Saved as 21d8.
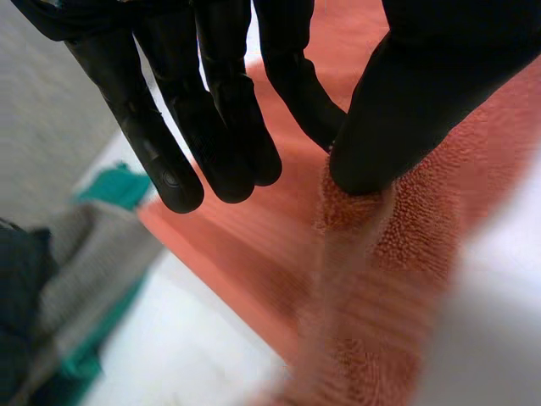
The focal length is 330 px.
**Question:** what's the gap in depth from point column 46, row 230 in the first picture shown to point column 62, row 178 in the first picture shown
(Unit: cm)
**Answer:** 31.4 centimetres.

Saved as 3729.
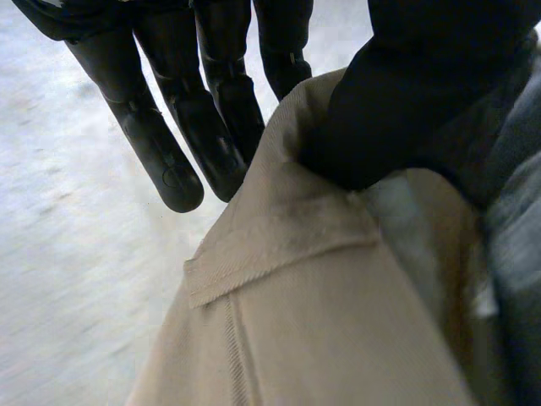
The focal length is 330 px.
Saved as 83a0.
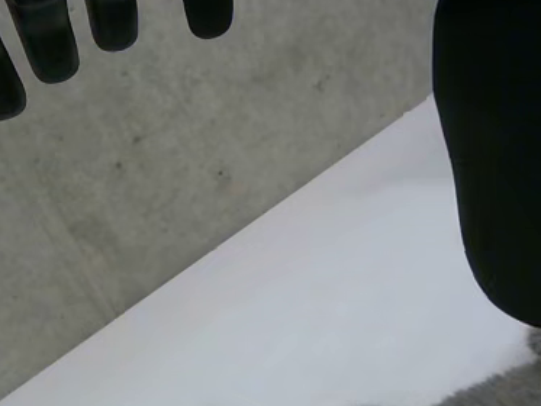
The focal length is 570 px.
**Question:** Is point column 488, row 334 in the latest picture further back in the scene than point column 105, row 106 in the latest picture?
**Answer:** No.

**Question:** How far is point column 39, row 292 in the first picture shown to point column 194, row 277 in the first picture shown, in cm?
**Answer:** 14.8 centimetres.

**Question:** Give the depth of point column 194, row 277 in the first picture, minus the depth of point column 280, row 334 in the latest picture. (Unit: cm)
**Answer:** -16.0 centimetres.

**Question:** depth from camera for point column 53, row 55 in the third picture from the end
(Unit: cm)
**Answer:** 58.9 centimetres.

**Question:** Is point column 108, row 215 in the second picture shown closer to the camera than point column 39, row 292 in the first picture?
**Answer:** No.

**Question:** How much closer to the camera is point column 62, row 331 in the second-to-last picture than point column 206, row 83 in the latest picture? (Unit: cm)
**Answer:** 21.6 centimetres.

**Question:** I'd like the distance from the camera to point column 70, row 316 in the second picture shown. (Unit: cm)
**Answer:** 52.0 centimetres.

